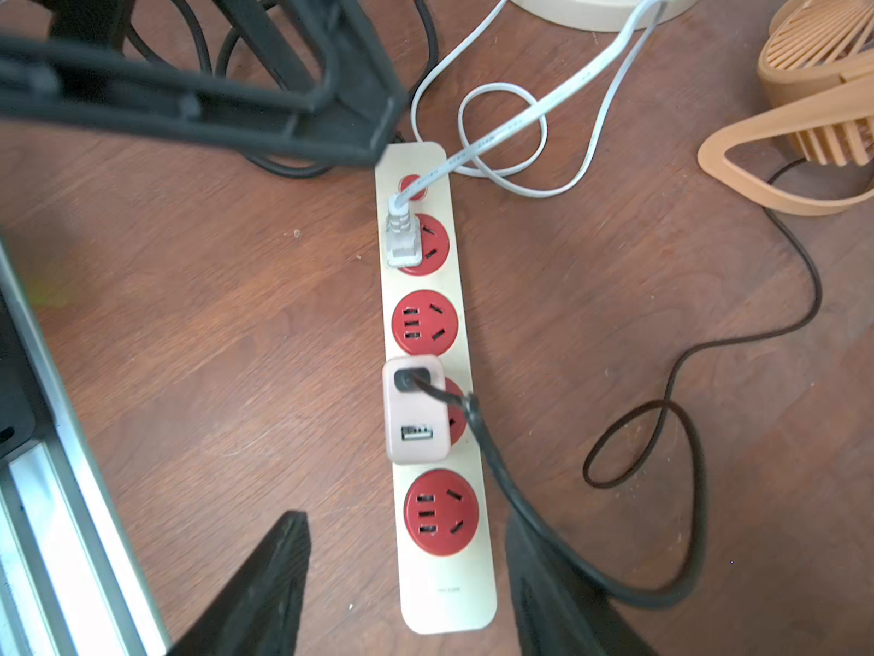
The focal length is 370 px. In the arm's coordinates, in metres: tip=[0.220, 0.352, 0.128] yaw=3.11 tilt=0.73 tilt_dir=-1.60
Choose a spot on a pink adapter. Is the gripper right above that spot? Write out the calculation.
Pink adapter: at (414, 418)
Where the gripper would land: (412, 484)
Gap right in the picture ≈ 0.000 m
Gap up in the picture ≈ 0.028 m
Picture right, in the arm's axes = (cos(yaw), sin(yaw)) = (cos(3.11), sin(3.11)) = (-1.000, 0.032)
Picture up, in the arm's axes = (-sin(yaw), cos(yaw)) = (-0.032, -1.000)
Move = gap right × picture right + gap up × picture up = 0.000 × (-1.000, 0.032) + 0.028 × (-0.032, -1.000) = (-0.001, -0.028) m
New position = tip + move = (0.220, 0.352) + (-0.001, -0.028) = (0.219, 0.324) m
Distance to move = √((-0.001)² + (-0.028)²) = 0.028 m
Lined up (within 0.02 m)? 0.028 ≥ 0.02, so no
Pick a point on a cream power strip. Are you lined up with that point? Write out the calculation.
Cream power strip: at (449, 602)
Where the gripper would land: (412, 484)
Gap right in the picture ≈ 0.018 m
Gap up in the picture ≈ -0.047 m
Picture right, in the arm's axes = (cos(yaw), sin(yaw)) = (cos(3.11), sin(3.11)) = (-1.000, 0.032)
Picture up, in the arm's axes = (-sin(yaw), cos(yaw)) = (-0.032, -1.000)
Move = gap right × picture right + gap up × picture up = 0.018 × (-1.000, 0.032) + (-0.047) × (-0.032, -1.000) = (-0.016, 0.048) m
New position = tip + move = (0.220, 0.352) + (-0.016, 0.048) = (0.204, 0.400) m
Distance to move = √((-0.016)² + 0.048²) = 0.051 m
Lined up (within 0.02 m)? 0.051 ≥ 0.02, so no
